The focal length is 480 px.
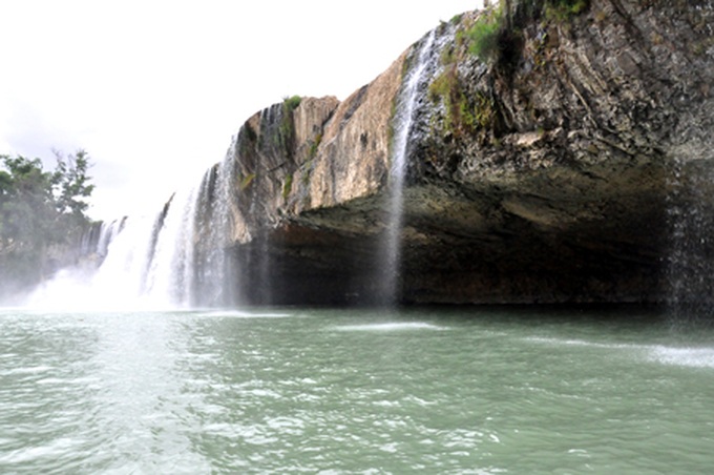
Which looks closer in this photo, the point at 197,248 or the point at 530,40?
the point at 530,40

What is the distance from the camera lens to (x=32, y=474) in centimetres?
265

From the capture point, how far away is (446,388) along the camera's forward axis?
4414mm

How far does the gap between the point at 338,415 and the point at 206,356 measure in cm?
340

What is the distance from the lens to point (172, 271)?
24188 mm

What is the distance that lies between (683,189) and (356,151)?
7.50 m

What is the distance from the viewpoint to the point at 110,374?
5289mm

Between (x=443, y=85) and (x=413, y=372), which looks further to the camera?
(x=443, y=85)

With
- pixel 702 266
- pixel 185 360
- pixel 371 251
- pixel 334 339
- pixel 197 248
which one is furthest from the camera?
pixel 197 248

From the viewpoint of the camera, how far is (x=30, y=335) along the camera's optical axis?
374 inches

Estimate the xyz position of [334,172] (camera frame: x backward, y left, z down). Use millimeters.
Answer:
(-13953, 654, -1870)

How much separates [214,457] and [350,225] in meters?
12.8

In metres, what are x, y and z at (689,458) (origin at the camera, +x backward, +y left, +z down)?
(-2.69, -1.85, 1.23)

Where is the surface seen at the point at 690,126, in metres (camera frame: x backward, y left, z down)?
(-7.20, -4.98, -1.65)

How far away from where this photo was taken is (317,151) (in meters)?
15.2

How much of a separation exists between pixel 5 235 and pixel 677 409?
45996 millimetres

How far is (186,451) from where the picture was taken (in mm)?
2955

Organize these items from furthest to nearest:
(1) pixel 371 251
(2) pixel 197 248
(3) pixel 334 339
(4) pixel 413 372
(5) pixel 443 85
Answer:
(2) pixel 197 248 > (1) pixel 371 251 > (5) pixel 443 85 > (3) pixel 334 339 > (4) pixel 413 372

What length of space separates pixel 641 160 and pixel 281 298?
786 inches

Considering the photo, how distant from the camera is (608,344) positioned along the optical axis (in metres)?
7.06

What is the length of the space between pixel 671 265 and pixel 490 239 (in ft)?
17.3

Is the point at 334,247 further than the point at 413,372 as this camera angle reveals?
Yes

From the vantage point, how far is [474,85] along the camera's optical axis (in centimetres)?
951
